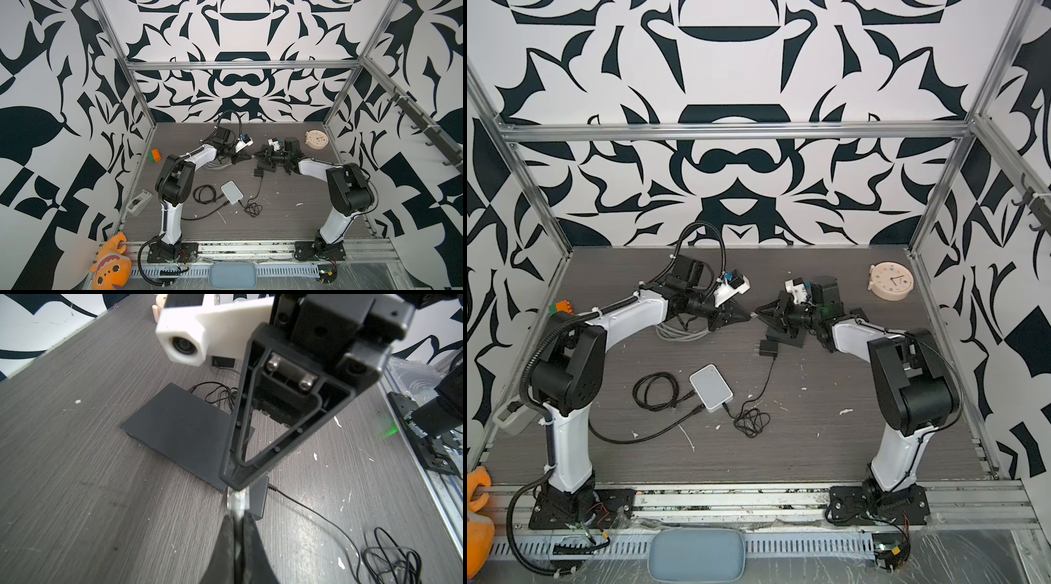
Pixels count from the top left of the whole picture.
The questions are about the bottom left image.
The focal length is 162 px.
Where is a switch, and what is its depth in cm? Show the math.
Position in the image: (180, 429)
Edges: (171, 460), (206, 402)
Size in pixels = sqrt((206 - 171)**2 + (460 - 402)**2) = 68 px
True size ~ 10.2 cm
Distance from the camera = focal length * true size / size in pixels = 162 * 10.2 / 68 = 24.3 cm
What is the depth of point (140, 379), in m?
0.297
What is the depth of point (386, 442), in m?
0.332
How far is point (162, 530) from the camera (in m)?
0.184
